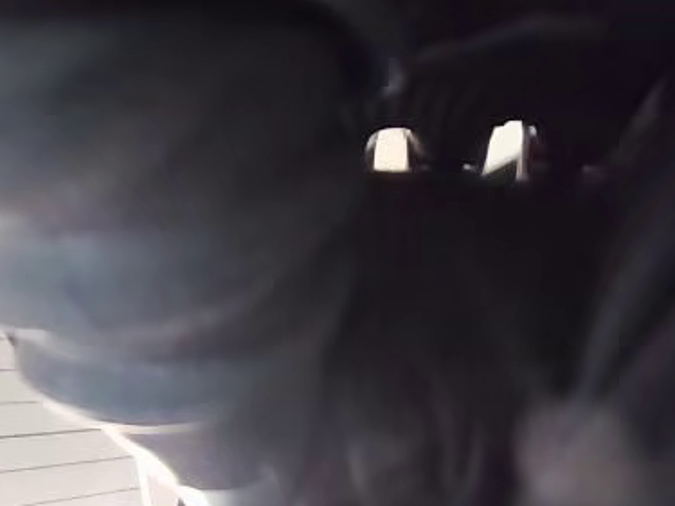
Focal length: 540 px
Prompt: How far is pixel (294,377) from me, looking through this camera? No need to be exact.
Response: 8 centimeters.

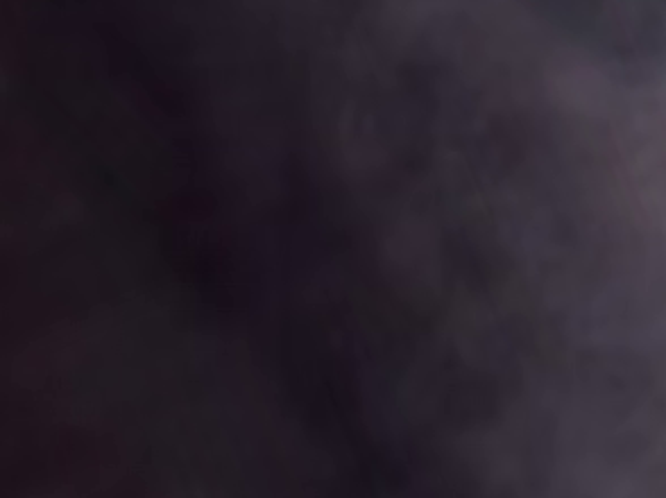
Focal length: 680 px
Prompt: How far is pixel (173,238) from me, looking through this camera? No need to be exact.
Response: 7 centimeters.

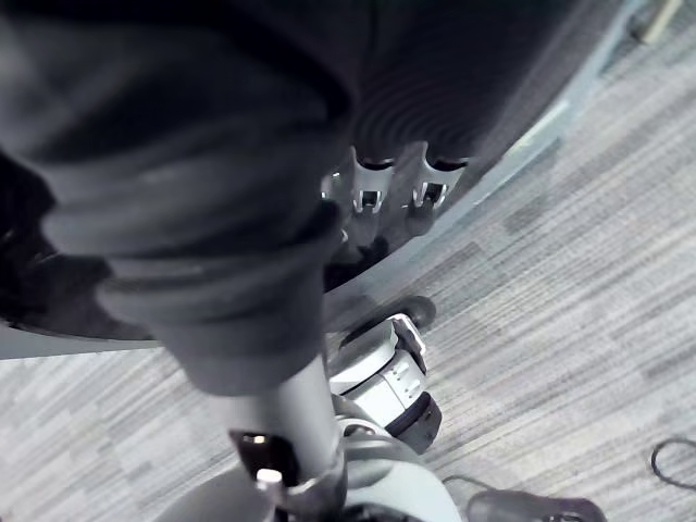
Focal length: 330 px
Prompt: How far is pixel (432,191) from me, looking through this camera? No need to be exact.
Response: 16 centimeters.

